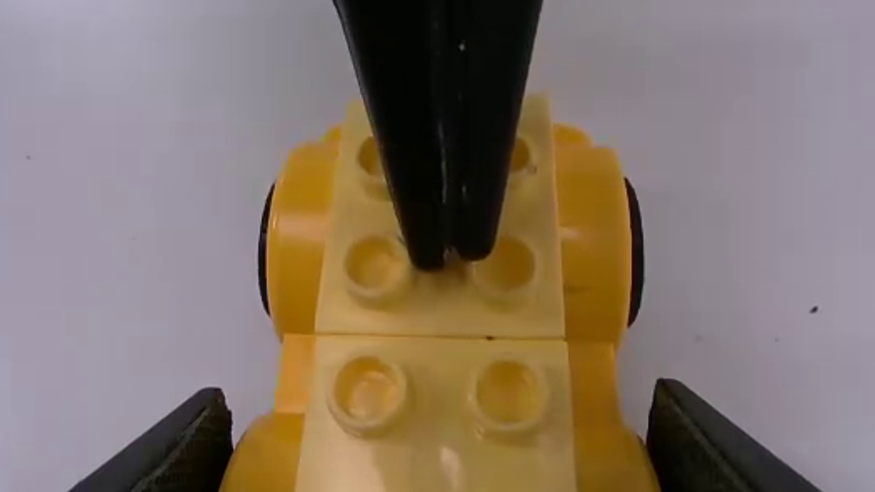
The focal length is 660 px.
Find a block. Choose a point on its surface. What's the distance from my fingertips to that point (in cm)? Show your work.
Where the fingertips would meet: pixel (441, 422), depth ≈ 9.5 cm
Block: pixel (437, 462), depth ≈ 7.1 cm
Forward = object depth − fingertip depth = 7.1 − 9.5 = -2.4 cm
Right of the fingertips ≈ -0.1 cm
Down from the fingertips ≈ -0.4 cm
Total distance = √(forward² + right² + down²) = √((-2.4)² + (-0.1)² + (-0.4)²) = 2.4 cm
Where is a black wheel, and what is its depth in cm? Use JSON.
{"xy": [632, 199], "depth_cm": 10.3}
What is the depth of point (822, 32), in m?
0.16
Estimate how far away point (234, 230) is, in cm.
13.5
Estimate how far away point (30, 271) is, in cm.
13.2
